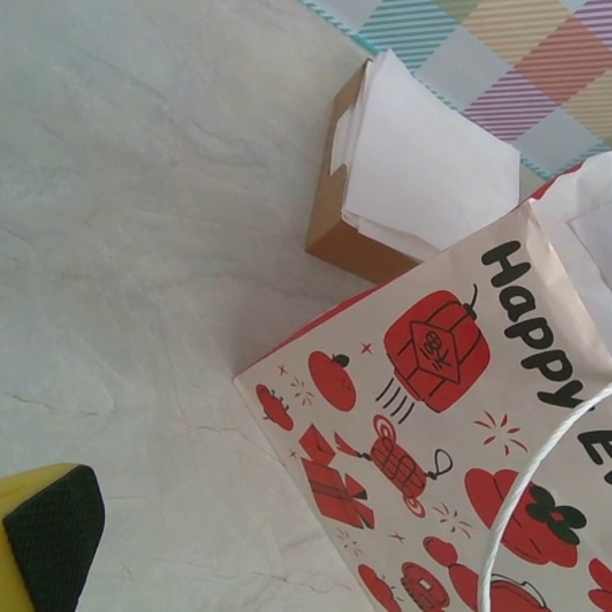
Given the gripper's current pointing direction, how far ahead of the fingertips is the bag at (409, 406)? Round it.
5 in
Euclidean distance, fingertips → the brown box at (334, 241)? Round it.
14 in
On which side, left or right, of the fingers is the bag at (409, 406)?
Right
